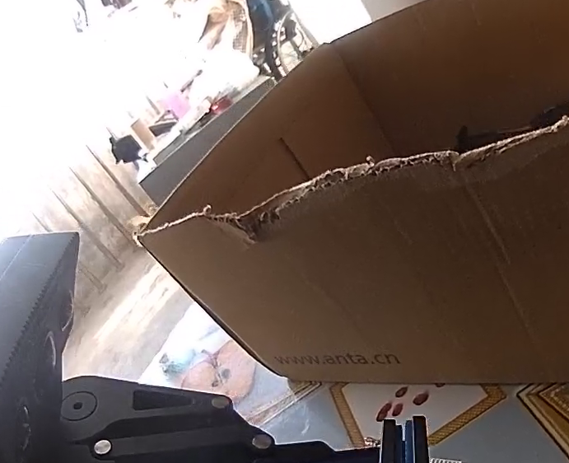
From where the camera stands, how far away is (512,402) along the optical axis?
174mm

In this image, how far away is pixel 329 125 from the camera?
34.0cm

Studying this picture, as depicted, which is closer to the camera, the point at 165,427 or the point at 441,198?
the point at 441,198

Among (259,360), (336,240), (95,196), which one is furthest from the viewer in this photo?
(95,196)

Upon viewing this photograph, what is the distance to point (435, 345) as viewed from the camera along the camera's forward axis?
7.22 inches

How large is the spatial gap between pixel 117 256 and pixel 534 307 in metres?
2.64

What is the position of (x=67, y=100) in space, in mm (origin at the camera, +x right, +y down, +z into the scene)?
(-1159, -705, 2434)

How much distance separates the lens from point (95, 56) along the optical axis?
8.076ft

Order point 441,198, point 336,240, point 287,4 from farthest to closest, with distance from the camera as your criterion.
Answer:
point 287,4 → point 336,240 → point 441,198

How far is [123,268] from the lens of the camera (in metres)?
2.49

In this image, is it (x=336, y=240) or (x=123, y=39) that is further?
(x=123, y=39)

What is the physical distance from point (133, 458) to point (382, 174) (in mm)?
131

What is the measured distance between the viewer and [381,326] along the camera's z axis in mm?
190

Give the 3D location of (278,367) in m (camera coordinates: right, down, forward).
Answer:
(-0.004, 0.071, 0.262)

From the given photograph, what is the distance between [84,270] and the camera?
2.49 metres

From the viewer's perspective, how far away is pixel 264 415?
0.26 metres

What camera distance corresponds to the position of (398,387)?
218mm

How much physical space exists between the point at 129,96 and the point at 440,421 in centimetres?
267.7

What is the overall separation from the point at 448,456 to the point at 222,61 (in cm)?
187.6

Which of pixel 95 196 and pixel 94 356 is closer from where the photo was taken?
pixel 94 356

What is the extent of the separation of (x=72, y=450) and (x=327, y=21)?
6.459ft

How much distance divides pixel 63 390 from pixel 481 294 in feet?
0.56

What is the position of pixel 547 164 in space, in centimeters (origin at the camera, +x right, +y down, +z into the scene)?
(6.0, -1.8, 10.7)
